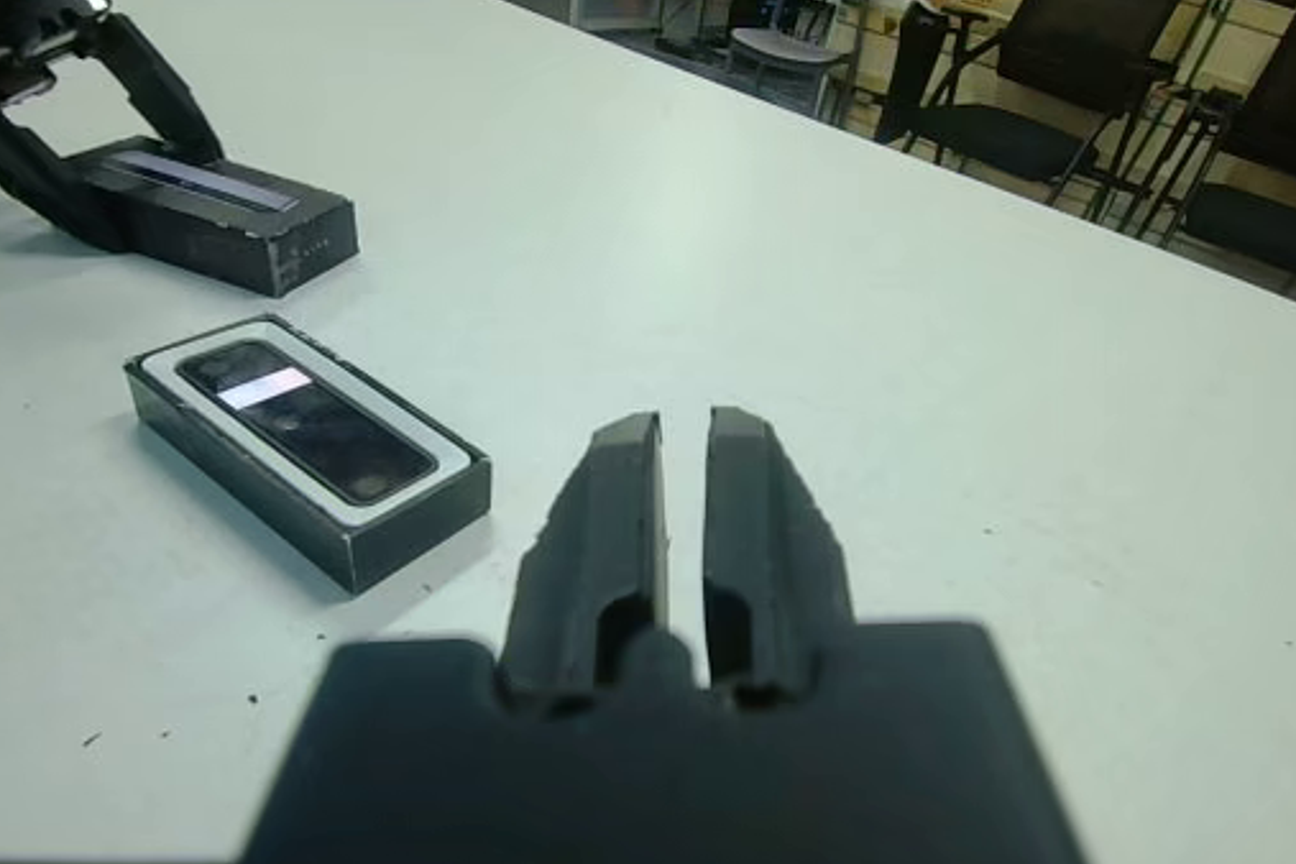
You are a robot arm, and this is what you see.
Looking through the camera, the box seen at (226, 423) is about 21.3 centimeters away.
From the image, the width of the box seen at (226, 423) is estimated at 5.3 centimeters.
